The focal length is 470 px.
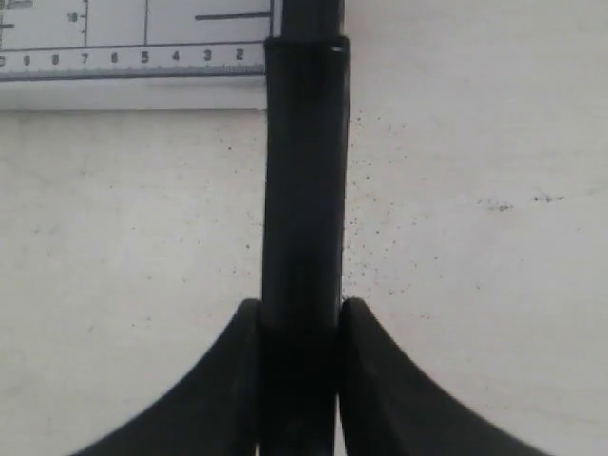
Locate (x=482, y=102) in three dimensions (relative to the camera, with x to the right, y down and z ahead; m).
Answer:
(0.062, -0.037, 0.163)

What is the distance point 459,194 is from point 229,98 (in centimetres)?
8.6

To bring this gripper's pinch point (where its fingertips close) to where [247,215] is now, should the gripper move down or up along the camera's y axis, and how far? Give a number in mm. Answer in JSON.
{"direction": "up", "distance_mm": 30}

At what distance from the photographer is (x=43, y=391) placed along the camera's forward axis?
0.604ft

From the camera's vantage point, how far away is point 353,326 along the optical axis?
0.097m

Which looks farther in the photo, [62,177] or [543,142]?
[62,177]

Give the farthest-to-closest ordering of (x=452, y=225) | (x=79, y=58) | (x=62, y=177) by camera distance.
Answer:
1. (x=62, y=177)
2. (x=452, y=225)
3. (x=79, y=58)

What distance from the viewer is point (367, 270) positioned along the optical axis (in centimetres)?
16.7

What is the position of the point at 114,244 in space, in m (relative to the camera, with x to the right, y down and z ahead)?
(-0.072, 0.014, 0.181)

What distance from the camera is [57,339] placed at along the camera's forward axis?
18.4cm

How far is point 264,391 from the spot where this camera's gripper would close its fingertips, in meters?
0.045

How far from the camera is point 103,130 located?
183 mm

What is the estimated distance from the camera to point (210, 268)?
17.6 cm

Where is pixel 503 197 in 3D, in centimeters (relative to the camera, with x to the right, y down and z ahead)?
(6.9, -0.4, 16.1)

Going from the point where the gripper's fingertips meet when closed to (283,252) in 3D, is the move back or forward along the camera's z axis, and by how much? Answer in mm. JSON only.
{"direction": "back", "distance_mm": 28}

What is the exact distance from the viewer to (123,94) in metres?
0.161

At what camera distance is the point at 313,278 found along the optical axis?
93 mm

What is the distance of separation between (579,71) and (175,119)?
14.3cm

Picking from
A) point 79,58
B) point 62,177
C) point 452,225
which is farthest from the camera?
point 62,177

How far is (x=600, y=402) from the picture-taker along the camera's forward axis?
155 millimetres

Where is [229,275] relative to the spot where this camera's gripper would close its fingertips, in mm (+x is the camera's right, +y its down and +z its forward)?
(-27, -7, 54)

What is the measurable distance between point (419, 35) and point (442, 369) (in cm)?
11.7

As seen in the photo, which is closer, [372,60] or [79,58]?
[79,58]

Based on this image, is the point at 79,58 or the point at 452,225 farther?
the point at 452,225

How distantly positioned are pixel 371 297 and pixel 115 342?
9.9 cm

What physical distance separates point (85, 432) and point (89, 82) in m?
0.131

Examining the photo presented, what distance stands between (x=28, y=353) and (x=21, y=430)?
0.100ft
